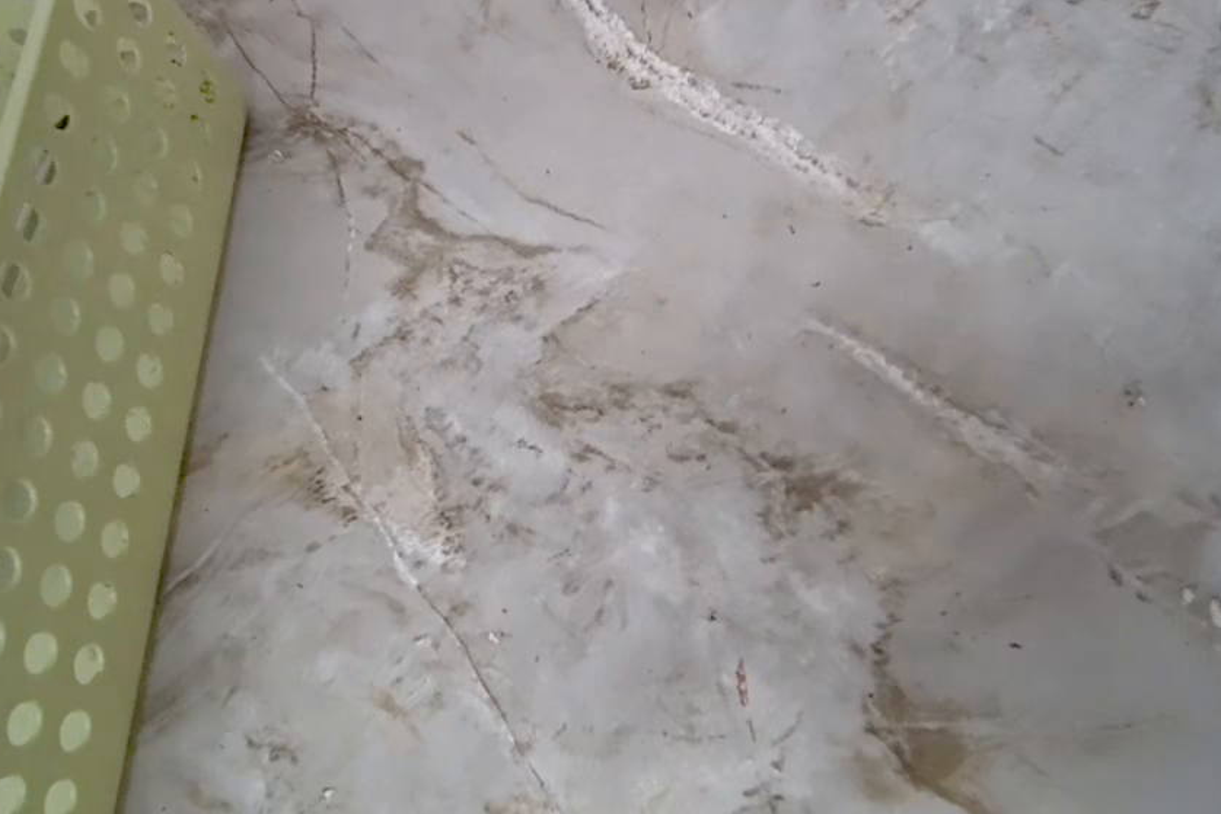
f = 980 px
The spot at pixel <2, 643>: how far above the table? 0.052 m
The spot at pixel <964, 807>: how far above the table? 0.000 m
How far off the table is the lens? 0.223 m
